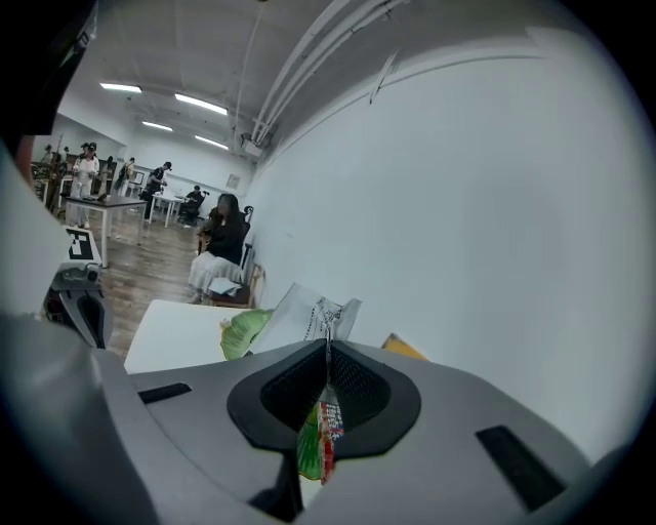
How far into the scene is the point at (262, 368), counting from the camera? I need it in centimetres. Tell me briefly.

In camera coordinates, the point at (262, 368) has a depth of 6.5 centimetres.

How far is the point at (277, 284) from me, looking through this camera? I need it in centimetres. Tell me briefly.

The depth of the point at (277, 284) is 103.3 centimetres.

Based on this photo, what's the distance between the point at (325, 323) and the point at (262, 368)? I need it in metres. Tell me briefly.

The estimated distance from the point at (262, 368) to the point at (325, 323) is 0.064 metres.

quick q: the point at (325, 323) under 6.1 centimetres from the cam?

no

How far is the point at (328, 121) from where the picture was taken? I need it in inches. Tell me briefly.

The camera is separated from the point at (328, 121) by 41.1 inches.

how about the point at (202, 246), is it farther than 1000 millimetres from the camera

yes

